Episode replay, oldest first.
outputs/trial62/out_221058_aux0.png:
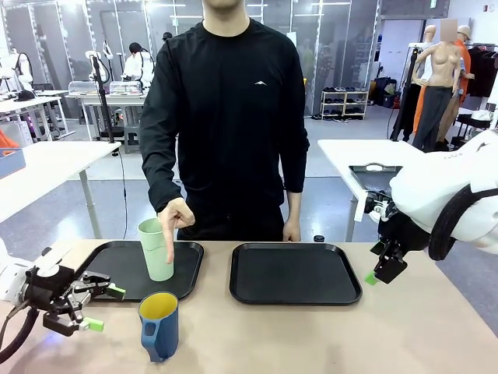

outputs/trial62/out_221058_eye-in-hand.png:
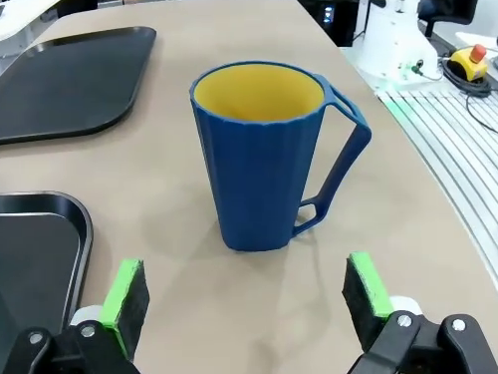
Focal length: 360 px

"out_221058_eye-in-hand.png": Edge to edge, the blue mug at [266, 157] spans 0.103 meters.
